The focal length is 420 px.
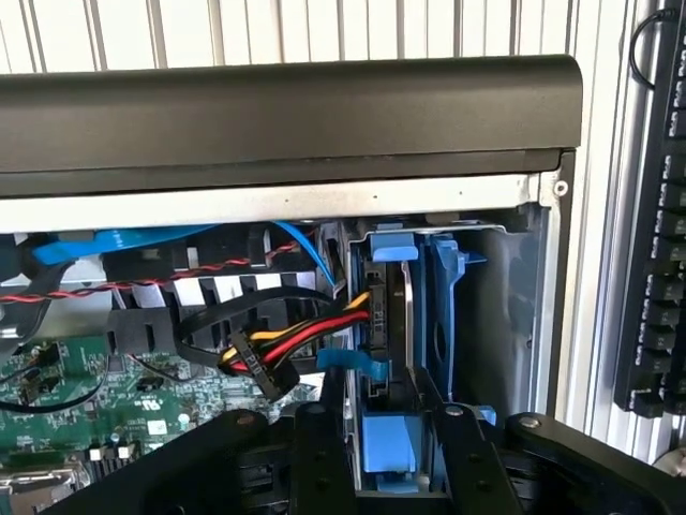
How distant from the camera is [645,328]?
0.313 metres

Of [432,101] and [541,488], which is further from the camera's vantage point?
[432,101]

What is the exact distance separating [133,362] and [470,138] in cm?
28.3

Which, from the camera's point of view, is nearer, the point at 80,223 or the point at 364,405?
the point at 80,223

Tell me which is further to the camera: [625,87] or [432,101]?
[625,87]

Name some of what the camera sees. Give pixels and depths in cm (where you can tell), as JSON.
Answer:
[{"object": "blue data cable", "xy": [348, 359]}, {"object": "disk", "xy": [388, 449], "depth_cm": 17.3}]

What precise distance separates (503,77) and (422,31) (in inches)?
7.23

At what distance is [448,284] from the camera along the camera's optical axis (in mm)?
183

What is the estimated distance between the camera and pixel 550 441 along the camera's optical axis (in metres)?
0.094

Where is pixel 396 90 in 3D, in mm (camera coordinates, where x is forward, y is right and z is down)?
(130, 16, -53)

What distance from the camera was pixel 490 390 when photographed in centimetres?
20.8

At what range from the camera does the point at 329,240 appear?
0.741 feet

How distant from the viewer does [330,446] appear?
88mm

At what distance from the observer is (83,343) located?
0.988ft

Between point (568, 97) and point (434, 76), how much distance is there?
43 millimetres

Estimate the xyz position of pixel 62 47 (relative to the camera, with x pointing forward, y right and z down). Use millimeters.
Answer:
(276, -185, -142)

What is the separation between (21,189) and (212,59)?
0.190m

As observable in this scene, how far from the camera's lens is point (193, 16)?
0.278 metres
